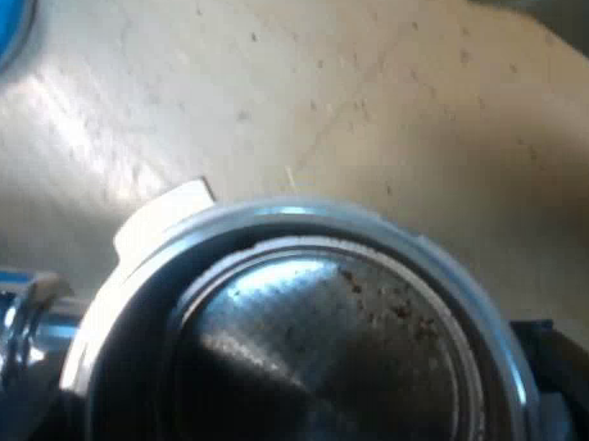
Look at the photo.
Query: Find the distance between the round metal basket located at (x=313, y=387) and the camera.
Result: 112 mm
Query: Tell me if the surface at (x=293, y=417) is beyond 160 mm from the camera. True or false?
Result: false
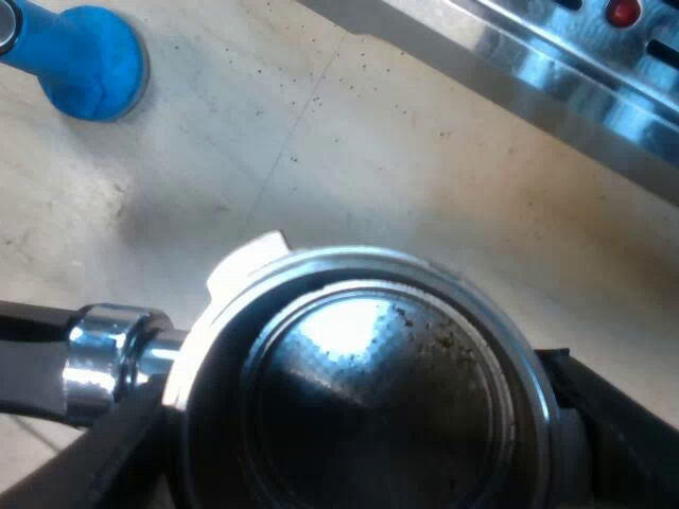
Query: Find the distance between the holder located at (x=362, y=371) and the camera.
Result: 110 mm
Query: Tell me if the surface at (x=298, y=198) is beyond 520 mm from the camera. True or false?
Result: false
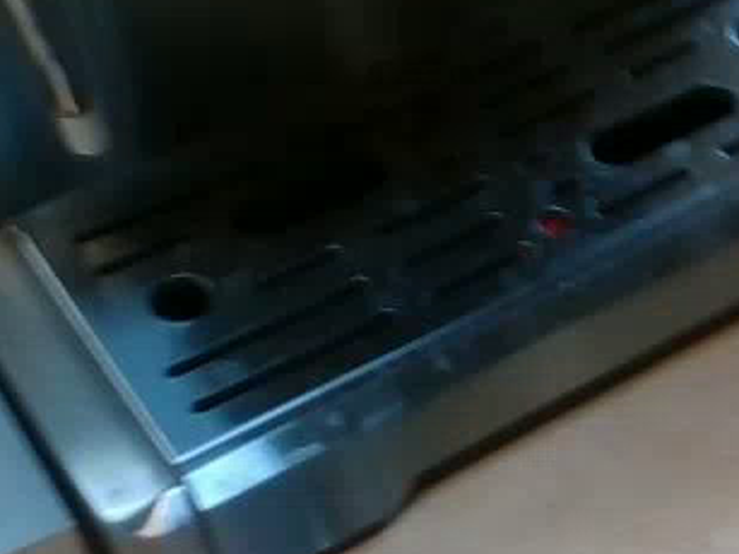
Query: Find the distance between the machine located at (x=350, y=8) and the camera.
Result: 481 mm
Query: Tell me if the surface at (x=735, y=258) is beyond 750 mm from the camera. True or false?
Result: false
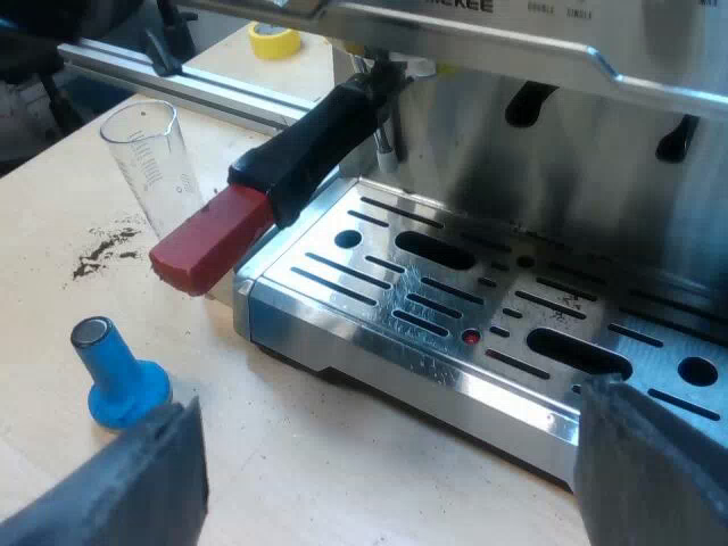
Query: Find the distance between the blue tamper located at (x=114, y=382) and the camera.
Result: 416 mm
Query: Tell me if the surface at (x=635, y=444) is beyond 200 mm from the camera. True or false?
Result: false
